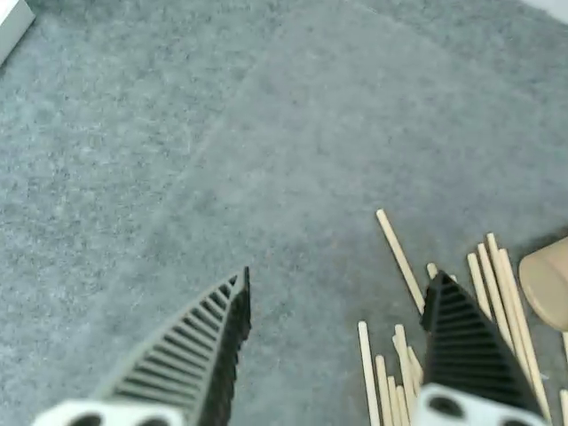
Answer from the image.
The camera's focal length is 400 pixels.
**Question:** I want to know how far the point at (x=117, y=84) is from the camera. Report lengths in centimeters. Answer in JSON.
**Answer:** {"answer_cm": 29.4}

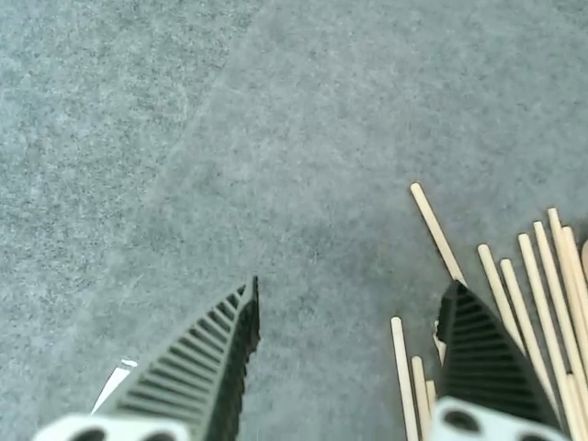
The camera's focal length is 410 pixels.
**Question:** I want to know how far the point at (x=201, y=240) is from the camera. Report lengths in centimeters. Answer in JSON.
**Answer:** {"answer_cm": 23.9}

